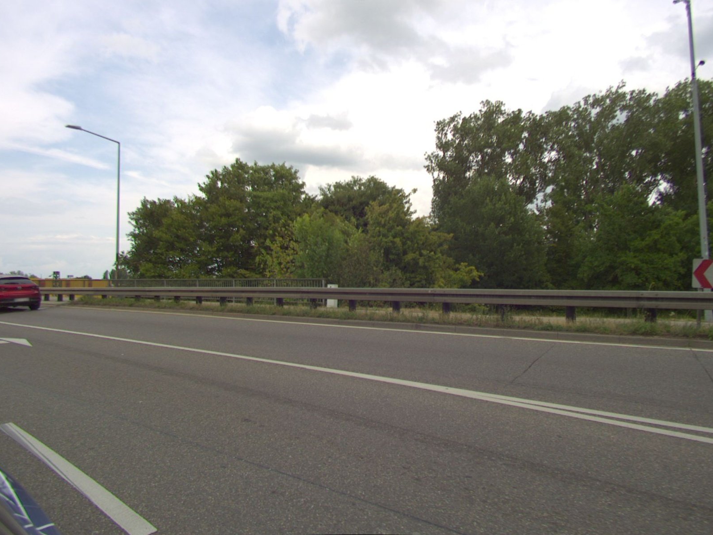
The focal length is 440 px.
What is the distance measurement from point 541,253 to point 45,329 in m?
38.0

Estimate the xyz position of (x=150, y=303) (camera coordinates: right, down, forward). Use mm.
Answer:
(-7244, 1238, 15779)

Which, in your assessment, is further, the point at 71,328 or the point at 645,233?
the point at 645,233

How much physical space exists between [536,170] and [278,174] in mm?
36842

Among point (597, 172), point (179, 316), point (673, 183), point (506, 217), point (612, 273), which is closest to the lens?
point (179, 316)

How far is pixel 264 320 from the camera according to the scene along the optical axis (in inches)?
418

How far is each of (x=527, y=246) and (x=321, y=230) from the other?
86.3ft

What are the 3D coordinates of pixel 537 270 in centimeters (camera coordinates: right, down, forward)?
(1569, 24, 3838)

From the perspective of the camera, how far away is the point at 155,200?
2849 centimetres

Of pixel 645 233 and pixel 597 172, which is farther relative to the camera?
pixel 597 172

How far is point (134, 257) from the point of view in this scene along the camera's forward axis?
86.7ft

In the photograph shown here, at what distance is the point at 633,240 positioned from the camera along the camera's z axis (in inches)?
1570

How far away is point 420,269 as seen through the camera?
20584 millimetres

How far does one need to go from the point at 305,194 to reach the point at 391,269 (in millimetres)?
19285

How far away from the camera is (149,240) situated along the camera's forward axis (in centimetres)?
2564

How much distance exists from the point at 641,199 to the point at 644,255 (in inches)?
202

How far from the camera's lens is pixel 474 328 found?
898cm

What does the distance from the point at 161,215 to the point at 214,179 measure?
3.61 m

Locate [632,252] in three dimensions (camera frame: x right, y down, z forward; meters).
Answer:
(24.06, -1.30, 38.43)

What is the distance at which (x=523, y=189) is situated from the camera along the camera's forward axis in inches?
2123

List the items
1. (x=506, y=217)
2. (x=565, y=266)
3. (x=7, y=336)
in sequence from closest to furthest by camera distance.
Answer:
(x=7, y=336) < (x=506, y=217) < (x=565, y=266)

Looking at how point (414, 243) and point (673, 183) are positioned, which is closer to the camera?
point (414, 243)

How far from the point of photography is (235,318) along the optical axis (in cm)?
1117
